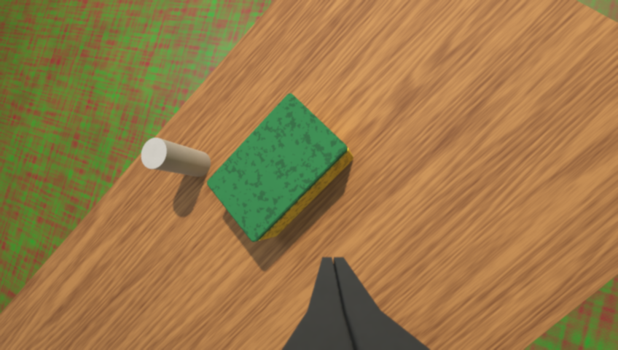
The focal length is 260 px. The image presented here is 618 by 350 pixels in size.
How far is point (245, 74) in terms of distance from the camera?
0.821 ft

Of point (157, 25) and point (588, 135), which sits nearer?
point (588, 135)

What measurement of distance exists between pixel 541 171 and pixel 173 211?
0.980 feet

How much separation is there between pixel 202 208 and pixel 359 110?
166mm

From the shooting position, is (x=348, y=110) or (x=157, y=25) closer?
(x=348, y=110)

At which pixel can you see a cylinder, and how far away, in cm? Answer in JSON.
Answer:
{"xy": [174, 158], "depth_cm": 20.7}

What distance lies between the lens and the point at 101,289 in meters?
0.267

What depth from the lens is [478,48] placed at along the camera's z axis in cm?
19.6

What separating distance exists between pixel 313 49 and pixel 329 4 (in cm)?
4.3

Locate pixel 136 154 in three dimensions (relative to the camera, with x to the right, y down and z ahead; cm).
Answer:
(-18.1, -2.1, 27.6)

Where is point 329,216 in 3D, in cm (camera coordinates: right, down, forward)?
(1.6, 3.3, 21.2)

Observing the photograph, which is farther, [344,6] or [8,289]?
[8,289]

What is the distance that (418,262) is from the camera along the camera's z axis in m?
0.190

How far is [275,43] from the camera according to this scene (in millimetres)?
246

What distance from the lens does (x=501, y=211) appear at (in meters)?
0.179

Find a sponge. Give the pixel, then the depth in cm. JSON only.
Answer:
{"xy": [279, 169], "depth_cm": 18.6}

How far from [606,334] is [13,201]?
0.567m

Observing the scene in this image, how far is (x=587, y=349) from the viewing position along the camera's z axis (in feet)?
0.521

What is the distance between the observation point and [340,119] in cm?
21.9
